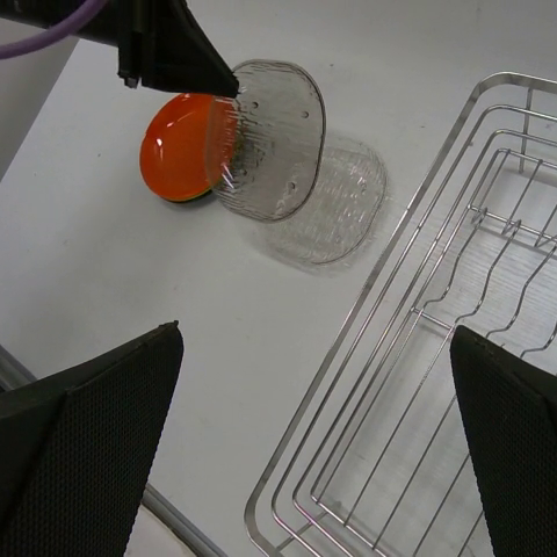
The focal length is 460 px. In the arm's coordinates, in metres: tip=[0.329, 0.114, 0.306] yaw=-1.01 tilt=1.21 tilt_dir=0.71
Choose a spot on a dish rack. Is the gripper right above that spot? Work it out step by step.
Dish rack: pixel (549, 234)
Where the gripper would land: (448, 392)
Offset right in the image ≈ 0.099 m
Offset up in the image ≈ 0.136 m
Image right, in the arm's axes = (cos(yaw), sin(yaw)) = (cos(-1.01), sin(-1.01)) = (0.532, -0.847)
Image up, in the arm's axes = (-sin(yaw), cos(yaw)) = (0.847, 0.532)
Move = offset right × image right + offset up × image up = 0.099 × (0.532, -0.847) + 0.136 × (0.847, 0.532) = (0.168, -0.012) m
Target = tip + move = (0.329, 0.114) + (0.168, -0.012) = (0.497, 0.102) m
Length of the move = √(0.168² + (-0.012)²) = 0.168 m
Lined up (within 0.02 m)? 0.168 ≥ 0.02, so no
